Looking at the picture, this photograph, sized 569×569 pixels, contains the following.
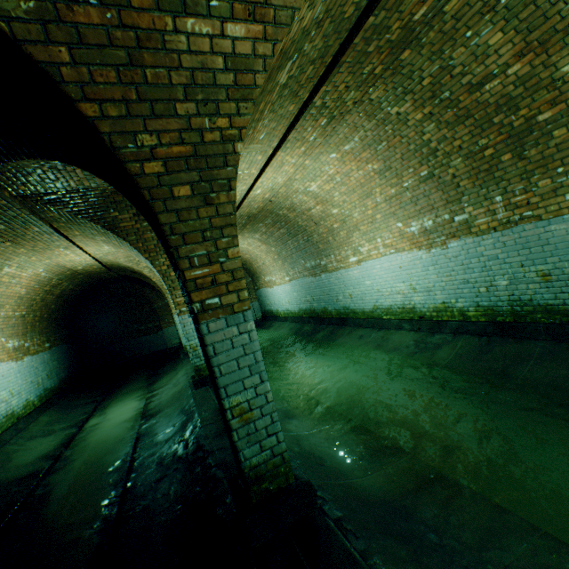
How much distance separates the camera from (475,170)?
4.66 m

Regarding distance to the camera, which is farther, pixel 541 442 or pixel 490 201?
pixel 490 201

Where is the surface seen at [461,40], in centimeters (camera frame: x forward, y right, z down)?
(341, 213, -293)

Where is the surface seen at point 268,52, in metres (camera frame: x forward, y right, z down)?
(2.14, -0.12, -1.74)

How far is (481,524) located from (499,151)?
4.69 meters

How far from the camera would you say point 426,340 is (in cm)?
618

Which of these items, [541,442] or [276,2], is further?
[541,442]

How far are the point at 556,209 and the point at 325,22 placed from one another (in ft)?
12.9

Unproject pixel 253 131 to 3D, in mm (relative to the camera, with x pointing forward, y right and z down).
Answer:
(3812, -411, -2055)

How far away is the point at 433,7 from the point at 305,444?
204 inches

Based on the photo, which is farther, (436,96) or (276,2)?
(436,96)

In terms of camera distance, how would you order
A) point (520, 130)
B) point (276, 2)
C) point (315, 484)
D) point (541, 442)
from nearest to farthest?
point (276, 2) → point (315, 484) → point (541, 442) → point (520, 130)

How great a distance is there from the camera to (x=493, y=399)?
157 inches

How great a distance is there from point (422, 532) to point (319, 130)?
527cm

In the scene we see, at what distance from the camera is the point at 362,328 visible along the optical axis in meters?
8.44

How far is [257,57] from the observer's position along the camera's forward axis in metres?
2.12

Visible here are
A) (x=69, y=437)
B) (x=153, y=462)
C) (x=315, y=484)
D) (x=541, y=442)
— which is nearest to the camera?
(x=315, y=484)

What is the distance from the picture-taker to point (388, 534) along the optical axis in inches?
86.7

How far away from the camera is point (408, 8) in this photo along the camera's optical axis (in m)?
2.85

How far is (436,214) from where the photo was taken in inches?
220

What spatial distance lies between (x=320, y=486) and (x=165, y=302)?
14834mm

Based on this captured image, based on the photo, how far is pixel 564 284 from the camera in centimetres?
413

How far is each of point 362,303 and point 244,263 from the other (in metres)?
9.46
